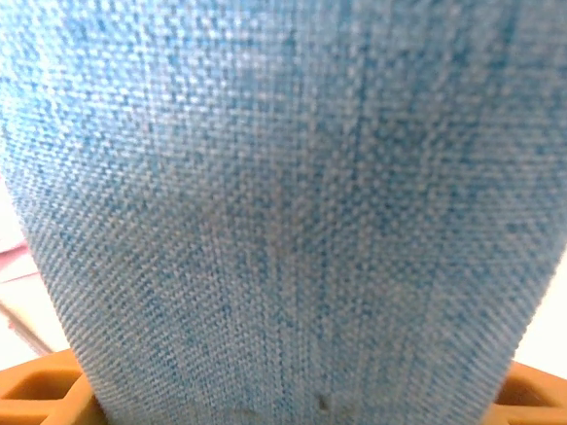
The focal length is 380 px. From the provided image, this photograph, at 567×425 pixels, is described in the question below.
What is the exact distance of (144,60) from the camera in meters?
0.039

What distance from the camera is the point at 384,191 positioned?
41 mm

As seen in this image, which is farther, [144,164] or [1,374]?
[1,374]

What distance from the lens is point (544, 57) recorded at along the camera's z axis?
0.117 feet

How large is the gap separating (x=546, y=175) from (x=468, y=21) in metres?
0.018

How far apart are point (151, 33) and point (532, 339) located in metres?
0.200

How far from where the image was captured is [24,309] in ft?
0.994

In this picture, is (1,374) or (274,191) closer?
(274,191)

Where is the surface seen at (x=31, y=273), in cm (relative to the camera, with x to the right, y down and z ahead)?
(-19.6, 4.8, 29.2)

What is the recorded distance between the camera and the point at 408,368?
0.049 meters

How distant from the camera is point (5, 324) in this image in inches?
12.47

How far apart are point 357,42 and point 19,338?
37.8 cm

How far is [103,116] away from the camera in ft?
0.137

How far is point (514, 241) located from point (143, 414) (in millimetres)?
58

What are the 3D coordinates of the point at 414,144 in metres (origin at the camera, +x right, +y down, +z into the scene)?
(0.013, -0.007, 0.039)

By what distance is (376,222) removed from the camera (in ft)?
0.139

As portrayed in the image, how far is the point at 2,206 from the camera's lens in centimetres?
29.1

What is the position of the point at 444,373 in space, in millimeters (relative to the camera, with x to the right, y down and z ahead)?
(21, 21, 49)

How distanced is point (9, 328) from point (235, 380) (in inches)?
13.90
